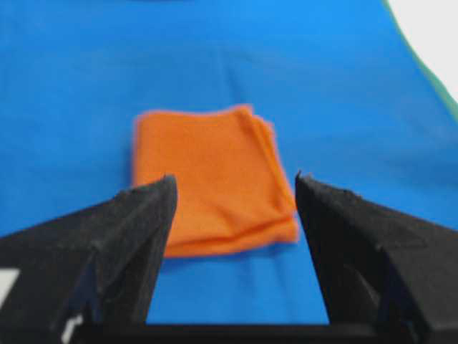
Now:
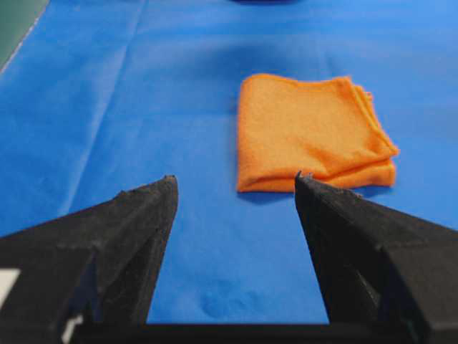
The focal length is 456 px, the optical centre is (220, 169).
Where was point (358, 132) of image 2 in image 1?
[260, 181]
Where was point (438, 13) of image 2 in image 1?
[338, 12]
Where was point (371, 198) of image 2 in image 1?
[275, 256]
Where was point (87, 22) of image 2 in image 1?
out of view
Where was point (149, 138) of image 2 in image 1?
[37, 196]
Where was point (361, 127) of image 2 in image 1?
[263, 174]
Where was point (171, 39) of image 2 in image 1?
[55, 53]
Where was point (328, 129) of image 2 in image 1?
[231, 178]
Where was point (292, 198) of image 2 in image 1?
[197, 262]
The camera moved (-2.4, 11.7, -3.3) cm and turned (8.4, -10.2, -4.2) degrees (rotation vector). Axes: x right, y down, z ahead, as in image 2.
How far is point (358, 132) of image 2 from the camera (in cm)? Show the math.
Match in image 1: (260, 181)
Lens distortion: small
With the camera's turn undone = (260, 181) rotated by (-8.4, 10.2, 4.2) degrees = (342, 256)
Shift in y = 256 - 132 = 124 px
Pixels from centre = 256 - 169 = 87 px
Depth = (focal length · move down - pixels from centre · move ahead) / shift = (456 · 11.7 - 87 · (-3.3)) / 124 = (5335.2 - (-287.1)) / 124 = 5622.3 / 124 = 45.3 cm
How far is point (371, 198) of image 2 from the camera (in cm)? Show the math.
Match in image 1: (275, 256)
Lens distortion: small
With the camera's turn undone = (275, 256) rotated by (-8.4, 10.2, 4.2) degrees = (355, 340)
Shift in y = 340 - 198 = 142 px
Pixels from centre = 340 - 169 = 171 px
Depth = (focal length · move down - pixels from centre · move ahead) / shift = (456 · 11.7 - 171 · (-3.3)) / 142 = (5335.2 - (-564.3)) / 142 = 5899.5 / 142 = 41.5 cm
